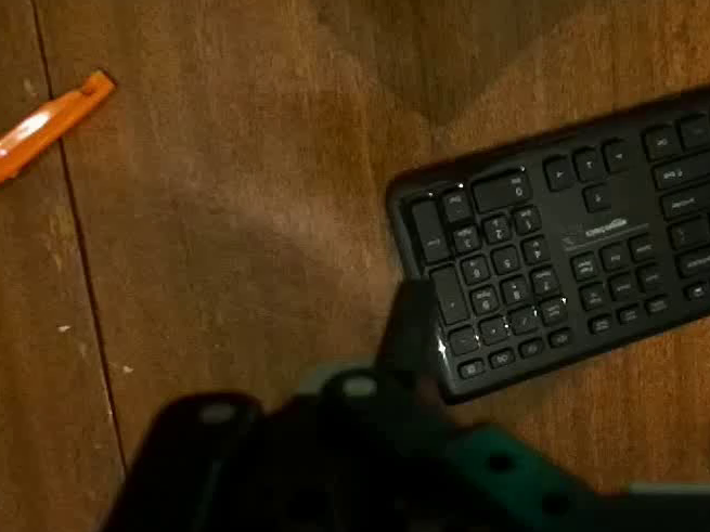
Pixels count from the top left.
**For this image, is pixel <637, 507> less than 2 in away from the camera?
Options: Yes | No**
No

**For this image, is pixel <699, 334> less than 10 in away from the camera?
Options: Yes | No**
No

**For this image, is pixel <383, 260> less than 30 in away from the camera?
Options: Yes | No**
Yes

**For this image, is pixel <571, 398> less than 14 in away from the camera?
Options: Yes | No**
No

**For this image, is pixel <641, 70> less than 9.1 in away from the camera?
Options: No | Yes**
No

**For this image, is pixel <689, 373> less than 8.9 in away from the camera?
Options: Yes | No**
No

